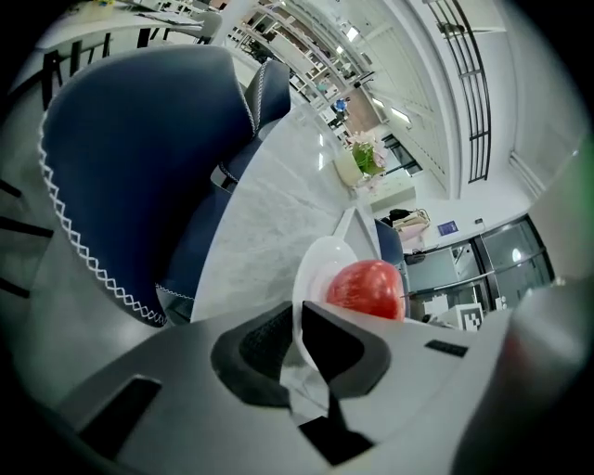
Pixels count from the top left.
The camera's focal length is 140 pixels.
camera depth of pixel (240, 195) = 16.4 cm
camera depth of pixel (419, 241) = 264.0 cm
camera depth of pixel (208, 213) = 39.6 cm
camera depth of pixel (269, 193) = 20.2 cm
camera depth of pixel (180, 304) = 29.2 cm
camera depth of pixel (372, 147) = 38.4 cm
